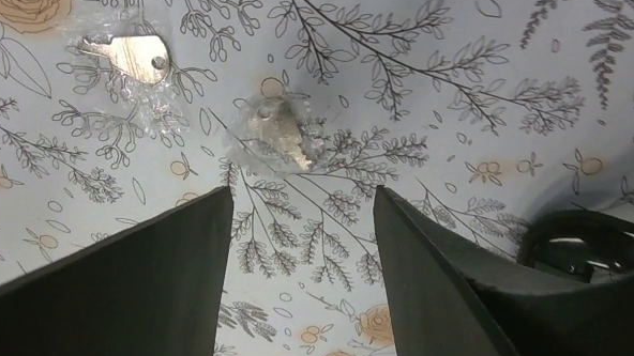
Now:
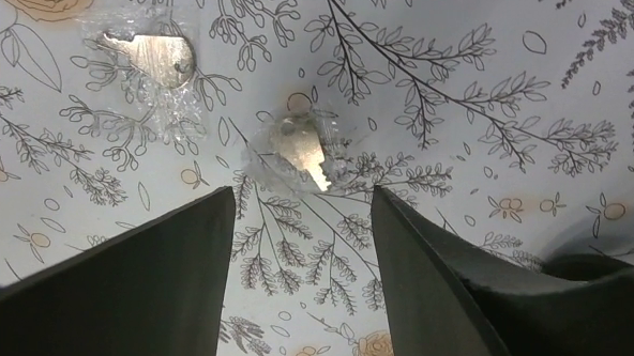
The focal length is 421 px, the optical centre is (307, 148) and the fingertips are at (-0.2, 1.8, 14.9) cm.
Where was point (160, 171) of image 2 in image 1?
[150, 165]
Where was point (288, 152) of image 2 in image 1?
[267, 135]
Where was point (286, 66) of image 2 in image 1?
[255, 53]
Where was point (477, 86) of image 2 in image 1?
[439, 54]
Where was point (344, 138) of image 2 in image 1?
[318, 117]
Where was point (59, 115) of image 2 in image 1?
[52, 121]
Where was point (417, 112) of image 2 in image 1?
[384, 86]
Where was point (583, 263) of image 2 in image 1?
[567, 218]
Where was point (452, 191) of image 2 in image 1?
[429, 160]
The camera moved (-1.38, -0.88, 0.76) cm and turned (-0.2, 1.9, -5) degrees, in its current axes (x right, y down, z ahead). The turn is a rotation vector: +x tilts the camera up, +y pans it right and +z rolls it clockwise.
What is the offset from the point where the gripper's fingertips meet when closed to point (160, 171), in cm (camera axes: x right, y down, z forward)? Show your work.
Match in image 1: (150, 165)
Lens distortion: small
Corrected for the turn = (150, 165) rotated by (0.2, -1.9, 5) degrees = (133, 149)
Parallax in x = 133 - 160 = -27 px
Pixels from centre = 133 - 307 = -174 px
Depth = (focal length × move right - pixels from centre × move ahead) / parallax = (421 × (-1.38) - (-174) × 0.76) / (-27) = (-580.98 - (-132.24)) / (-27) = -448.74 / (-27) = 16.6 cm
Right of the camera = (x - centre x) × depth / focal length = (160 - 307) × 16.6 / 421 = -5.8 cm
Down from the camera = (y - centre y) × depth / focal length = (171 - 148) × 16.6 / 421 = 0.9 cm
Offset = (right, down, depth) - fingertips = (-5.8, 0.9, 16.6) - (-0.2, 1.8, 14.9) = (-5.6, -0.9, 1.7) cm
Between the fingers? no
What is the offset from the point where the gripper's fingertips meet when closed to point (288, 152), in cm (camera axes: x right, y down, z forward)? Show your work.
Match in image 1: (267, 135)
Lens distortion: small
Corrected for the turn = (267, 135) rotated by (0.2, -1.9, 5) degrees = (254, 129)
Parallax in x = 254 - 288 = -34 px
Pixels from centre = 254 - 307 = -53 px
Depth = (focal length × move right - pixels from centre × move ahead) / parallax = (421 × (-1.38) - (-53) × 0.76) / (-34) = (-580.98 - (-40.28)) / (-34) = -540.7 / (-34) = 15.9 cm
Right of the camera = (x - centre x) × depth / focal length = (288 - 307) × 15.9 / 421 = -0.7 cm
Down from the camera = (y - centre y) × depth / focal length = (152 - 148) × 15.9 / 421 = 0.2 cm
Offset = (right, down, depth) - fingertips = (-0.7, 0.2, 15.9) - (-0.2, 1.8, 14.9) = (-0.5, -1.6, 1.0) cm
Between the fingers? no
